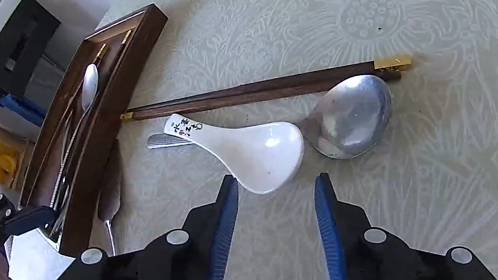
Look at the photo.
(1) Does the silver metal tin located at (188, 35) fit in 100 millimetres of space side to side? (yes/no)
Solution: I can't tell, because I don't see any silver metal tin.
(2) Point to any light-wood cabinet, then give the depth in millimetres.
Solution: I don't see the light-wood cabinet anywhere in the frame.
